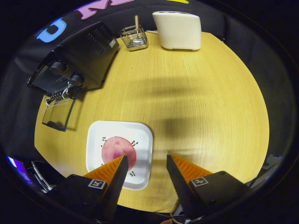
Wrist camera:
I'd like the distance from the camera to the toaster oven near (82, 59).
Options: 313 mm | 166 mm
166 mm
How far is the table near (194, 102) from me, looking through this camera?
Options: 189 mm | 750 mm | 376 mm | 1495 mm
189 mm
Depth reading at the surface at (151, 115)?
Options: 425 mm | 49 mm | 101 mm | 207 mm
207 mm
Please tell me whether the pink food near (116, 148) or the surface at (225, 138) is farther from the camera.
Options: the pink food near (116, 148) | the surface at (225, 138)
the pink food near (116, 148)
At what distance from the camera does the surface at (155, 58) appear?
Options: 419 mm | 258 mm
258 mm
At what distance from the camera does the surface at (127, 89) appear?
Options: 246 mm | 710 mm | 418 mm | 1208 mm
246 mm
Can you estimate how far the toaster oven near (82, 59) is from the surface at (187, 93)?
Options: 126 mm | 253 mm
253 mm
